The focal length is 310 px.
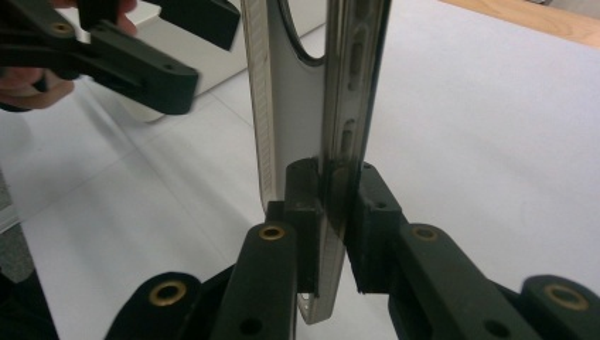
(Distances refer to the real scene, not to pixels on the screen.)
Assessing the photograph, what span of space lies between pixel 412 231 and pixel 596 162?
0.256 meters

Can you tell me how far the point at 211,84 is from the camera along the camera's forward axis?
1.053ft

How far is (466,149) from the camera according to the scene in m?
0.251

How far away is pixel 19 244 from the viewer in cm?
103.2

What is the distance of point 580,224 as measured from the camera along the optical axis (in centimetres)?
20.5

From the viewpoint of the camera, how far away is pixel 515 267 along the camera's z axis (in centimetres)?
19.4

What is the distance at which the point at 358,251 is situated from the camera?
7.8 cm

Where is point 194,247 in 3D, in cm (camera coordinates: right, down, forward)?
(-7.7, 5.7, 22.5)

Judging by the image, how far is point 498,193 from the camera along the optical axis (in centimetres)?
22.5

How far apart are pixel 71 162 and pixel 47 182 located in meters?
0.025

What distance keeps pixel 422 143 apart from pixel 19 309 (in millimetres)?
403

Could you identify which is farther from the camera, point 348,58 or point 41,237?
point 41,237

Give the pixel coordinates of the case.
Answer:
[297,106]

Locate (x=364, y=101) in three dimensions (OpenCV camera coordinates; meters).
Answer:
(0.014, -0.015, 0.066)

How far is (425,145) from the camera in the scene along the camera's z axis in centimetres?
25.8

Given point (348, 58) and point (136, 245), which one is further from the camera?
point (136, 245)

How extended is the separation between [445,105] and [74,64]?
276 millimetres

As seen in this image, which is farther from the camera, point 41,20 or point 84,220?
point 84,220
